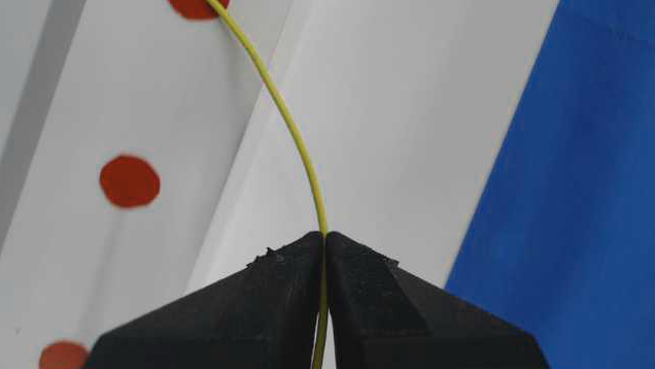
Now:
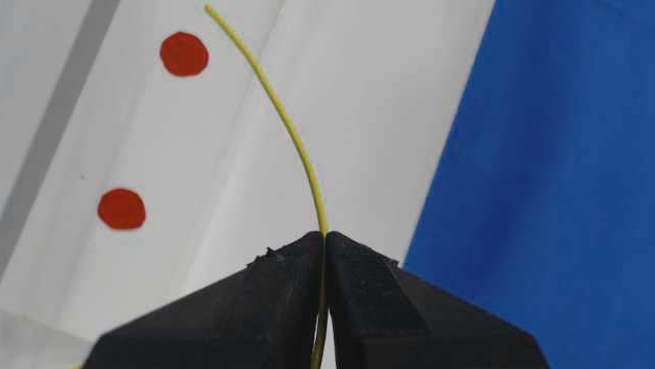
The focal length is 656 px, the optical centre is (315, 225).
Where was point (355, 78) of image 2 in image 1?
[351, 174]
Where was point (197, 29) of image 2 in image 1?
[144, 149]
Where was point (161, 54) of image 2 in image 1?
[100, 183]
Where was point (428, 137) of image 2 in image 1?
[440, 241]
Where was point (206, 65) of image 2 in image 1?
[158, 193]
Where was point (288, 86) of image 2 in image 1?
[268, 187]
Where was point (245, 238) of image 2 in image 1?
hidden
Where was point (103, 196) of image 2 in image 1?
[44, 352]
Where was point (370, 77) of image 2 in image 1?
[369, 172]
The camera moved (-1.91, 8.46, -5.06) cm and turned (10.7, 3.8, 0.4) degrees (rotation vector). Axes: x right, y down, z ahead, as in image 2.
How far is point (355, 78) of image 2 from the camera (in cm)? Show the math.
Same point in image 1: (351, 174)
Lens distortion: small
With the camera's turn undone = (351, 174) rotated by (-10.7, -3.8, -0.4) degrees = (307, 297)
Disparity in y = 297 - 78 = 219 px
Pixels from centre = 297 - 225 = 72 px
Depth = (focal length * move down - pixels from centre * move ahead) / disparity = (656 * 8.46 - 72 * (-5.06)) / 219 = (5549.76 - (-364.32)) / 219 = 5914.08 / 219 = 27.0 cm
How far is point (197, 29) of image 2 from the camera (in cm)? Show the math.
Same point in image 1: (144, 149)
Lens distortion: small
With the camera's turn undone = (144, 149) rotated by (-10.7, -3.8, -0.4) degrees = (97, 273)
Disparity in y = 273 - 29 = 244 px
Pixels from centre = 273 - 225 = 48 px
Depth = (focal length * move down - pixels from centre * move ahead) / disparity = (656 * 8.46 - 48 * (-5.06)) / 244 = (5549.76 - (-242.88)) / 244 = 5792.64 / 244 = 23.7 cm
